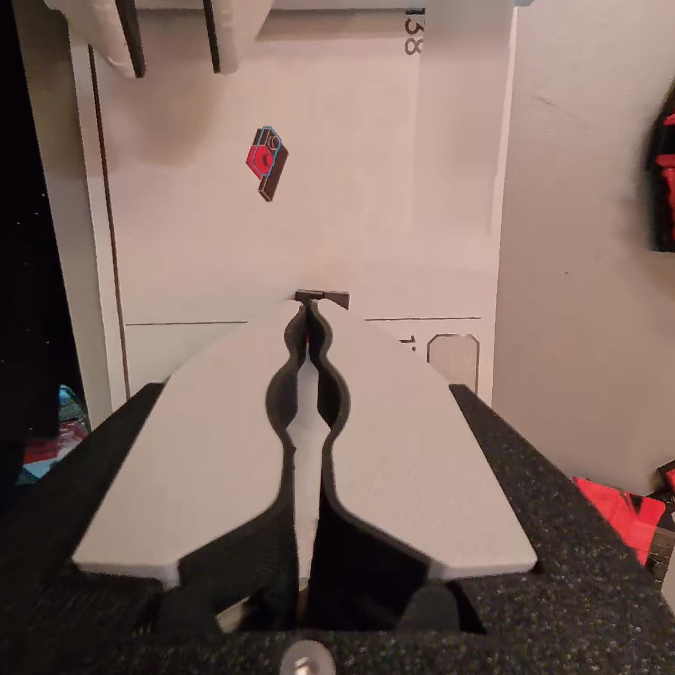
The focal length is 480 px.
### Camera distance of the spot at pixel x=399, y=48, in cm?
Maybe 14.1 centimeters.

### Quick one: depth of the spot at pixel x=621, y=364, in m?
It's about 0.167 meters away.

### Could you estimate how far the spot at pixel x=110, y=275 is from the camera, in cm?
About 14.8 centimeters.

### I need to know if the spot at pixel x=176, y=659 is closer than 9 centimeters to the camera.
yes

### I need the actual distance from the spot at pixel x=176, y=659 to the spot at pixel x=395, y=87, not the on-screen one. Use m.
That's roughly 0.146 meters.

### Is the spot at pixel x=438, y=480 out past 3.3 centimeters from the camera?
yes

